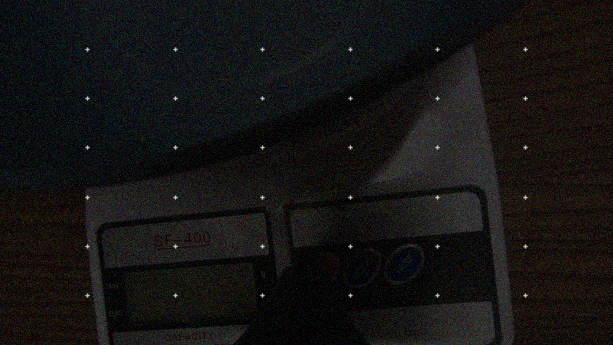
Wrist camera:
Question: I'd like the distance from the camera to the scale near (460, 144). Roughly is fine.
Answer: 11 cm

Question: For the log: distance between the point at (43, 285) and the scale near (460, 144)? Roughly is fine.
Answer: 19 cm

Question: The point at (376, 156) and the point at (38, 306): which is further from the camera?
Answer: The point at (38, 306)

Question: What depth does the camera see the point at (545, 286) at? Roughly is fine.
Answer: 12 cm

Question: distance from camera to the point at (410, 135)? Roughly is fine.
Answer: 11 cm

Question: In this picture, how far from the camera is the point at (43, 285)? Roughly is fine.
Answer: 14 cm

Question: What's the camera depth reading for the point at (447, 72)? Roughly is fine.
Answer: 11 cm

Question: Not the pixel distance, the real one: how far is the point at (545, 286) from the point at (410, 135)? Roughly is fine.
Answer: 8 cm

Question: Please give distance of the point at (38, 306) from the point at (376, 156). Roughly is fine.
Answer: 16 cm

